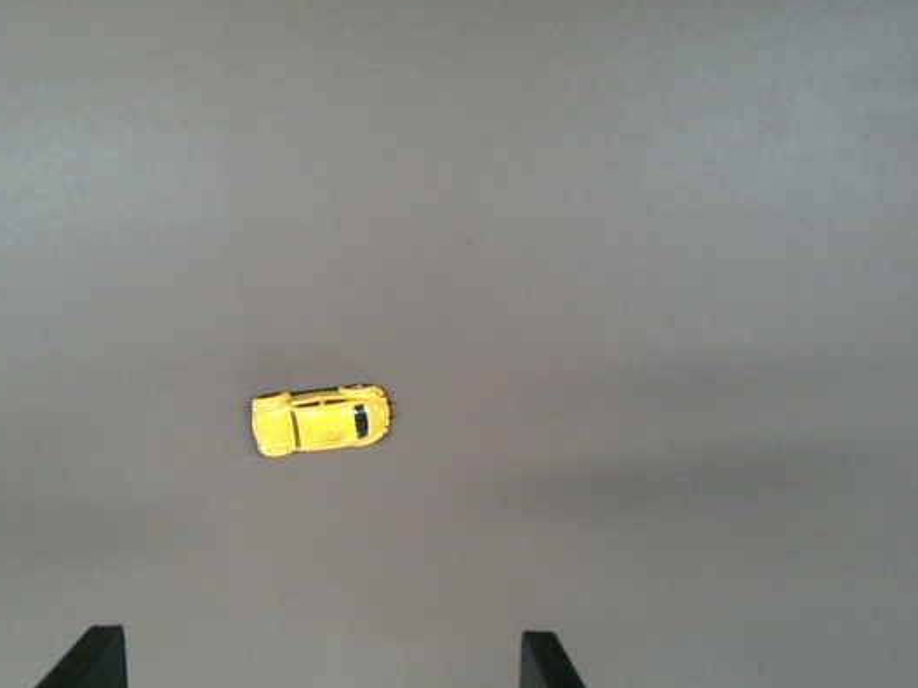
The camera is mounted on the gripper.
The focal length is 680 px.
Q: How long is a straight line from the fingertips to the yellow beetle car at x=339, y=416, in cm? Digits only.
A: 34.2
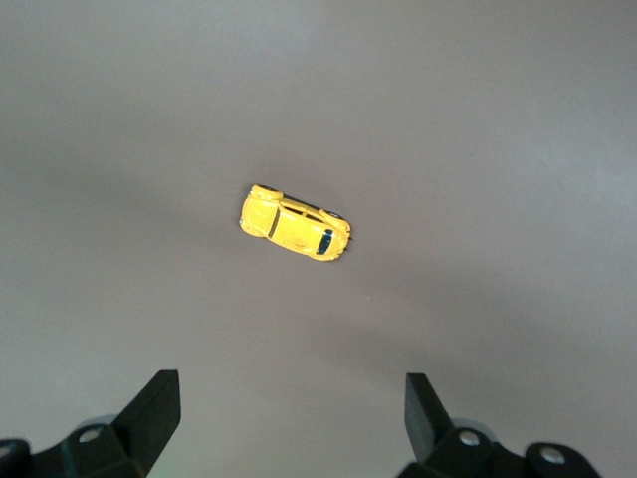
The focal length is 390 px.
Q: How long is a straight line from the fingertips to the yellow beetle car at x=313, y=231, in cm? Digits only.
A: 20.2
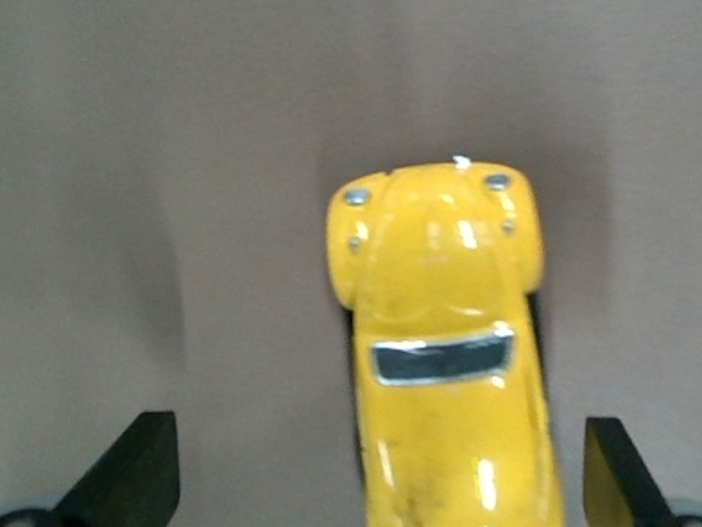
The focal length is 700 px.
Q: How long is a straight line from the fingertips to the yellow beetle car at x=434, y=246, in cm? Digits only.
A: 4.9
